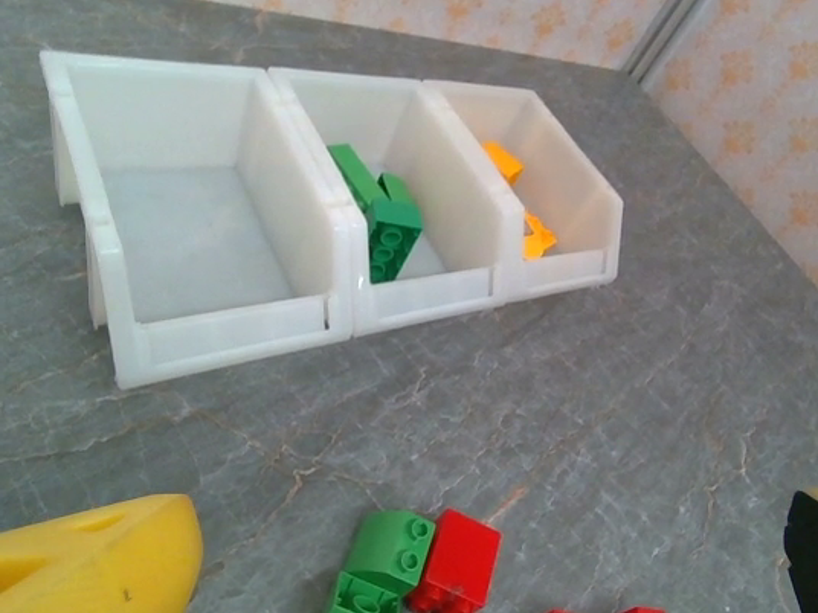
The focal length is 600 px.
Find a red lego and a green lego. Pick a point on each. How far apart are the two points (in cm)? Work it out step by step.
Red lego: pixel (452, 589), depth ≈ 27.8 cm
Green lego: pixel (391, 543), depth ≈ 28.4 cm
Gap in the image plane ≈ 3.5 cm
Depth gap = 28.4 - 27.8 = 0.6 cm
Total distance = √(gap in the image plane² + depth gap²) = √(3.5² + 0.6²) = 3.6 cm
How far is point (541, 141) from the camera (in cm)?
52.3
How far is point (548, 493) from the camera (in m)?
0.37
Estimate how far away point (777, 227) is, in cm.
80.6
